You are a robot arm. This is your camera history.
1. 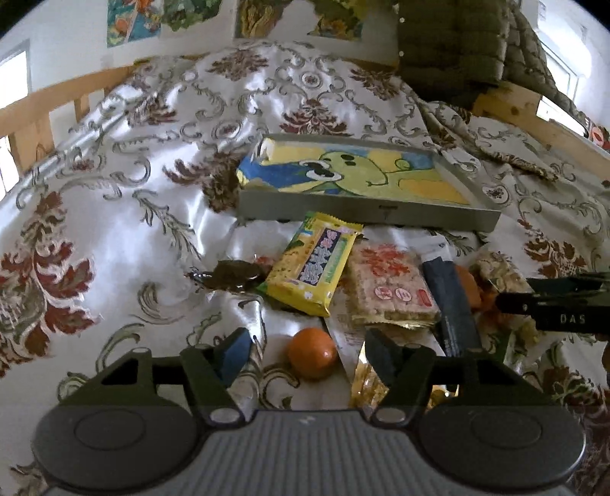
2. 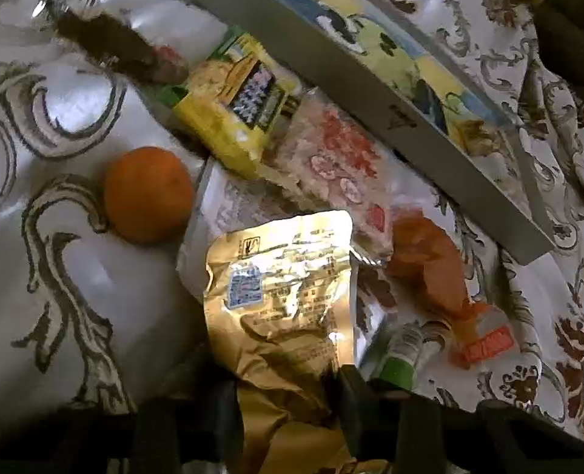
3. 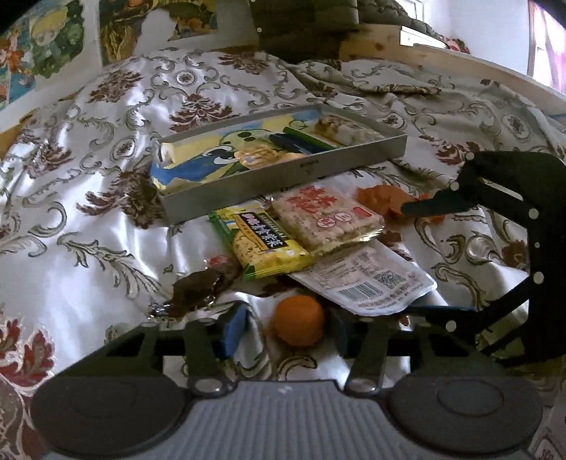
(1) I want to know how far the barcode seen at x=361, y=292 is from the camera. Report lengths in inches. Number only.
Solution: 7.3
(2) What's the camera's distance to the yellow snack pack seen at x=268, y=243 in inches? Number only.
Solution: 8.1
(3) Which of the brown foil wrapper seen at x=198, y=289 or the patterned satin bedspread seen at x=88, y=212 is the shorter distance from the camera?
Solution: brown foil wrapper
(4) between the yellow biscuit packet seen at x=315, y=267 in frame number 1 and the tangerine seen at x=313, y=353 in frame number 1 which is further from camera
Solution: yellow biscuit packet
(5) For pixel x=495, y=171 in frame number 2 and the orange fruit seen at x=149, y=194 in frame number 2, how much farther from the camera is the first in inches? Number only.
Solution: 9.0
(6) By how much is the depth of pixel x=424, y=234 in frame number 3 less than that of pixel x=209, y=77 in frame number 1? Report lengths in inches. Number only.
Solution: 11.9
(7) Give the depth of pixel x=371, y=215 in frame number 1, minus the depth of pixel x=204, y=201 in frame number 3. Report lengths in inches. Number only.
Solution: 2.2
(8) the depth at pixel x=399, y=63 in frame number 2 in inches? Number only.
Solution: 17.7
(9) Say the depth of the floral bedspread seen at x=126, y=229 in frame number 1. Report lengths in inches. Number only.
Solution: 8.5
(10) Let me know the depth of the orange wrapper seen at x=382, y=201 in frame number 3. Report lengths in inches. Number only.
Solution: 10.6
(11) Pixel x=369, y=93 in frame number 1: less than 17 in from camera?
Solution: nope
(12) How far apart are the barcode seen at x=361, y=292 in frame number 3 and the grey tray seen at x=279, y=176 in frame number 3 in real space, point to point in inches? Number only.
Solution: 6.4
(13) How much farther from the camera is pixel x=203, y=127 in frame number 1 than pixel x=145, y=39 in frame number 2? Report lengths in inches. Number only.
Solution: 11.4
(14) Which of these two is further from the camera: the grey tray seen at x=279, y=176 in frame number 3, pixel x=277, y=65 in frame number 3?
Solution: pixel x=277, y=65 in frame number 3
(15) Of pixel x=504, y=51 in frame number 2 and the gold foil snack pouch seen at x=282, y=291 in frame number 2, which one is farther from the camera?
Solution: pixel x=504, y=51 in frame number 2
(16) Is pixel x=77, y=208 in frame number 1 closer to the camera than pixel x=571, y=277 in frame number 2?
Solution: yep
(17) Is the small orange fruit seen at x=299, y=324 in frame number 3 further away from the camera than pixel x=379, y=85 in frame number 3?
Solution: nope
